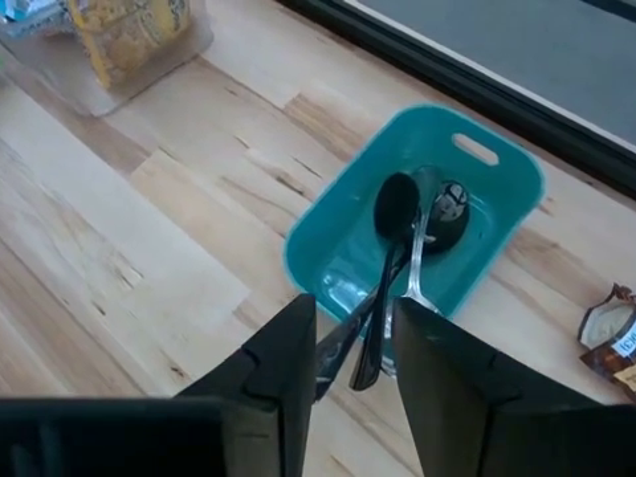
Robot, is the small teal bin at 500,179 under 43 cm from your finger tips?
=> yes
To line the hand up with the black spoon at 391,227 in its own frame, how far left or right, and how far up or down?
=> right 1.6 in and down 1.5 in
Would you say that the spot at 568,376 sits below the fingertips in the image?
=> yes
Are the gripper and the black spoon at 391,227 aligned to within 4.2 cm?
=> no
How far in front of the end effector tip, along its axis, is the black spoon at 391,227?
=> approximately 7.2 in
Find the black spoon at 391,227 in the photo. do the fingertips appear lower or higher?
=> lower
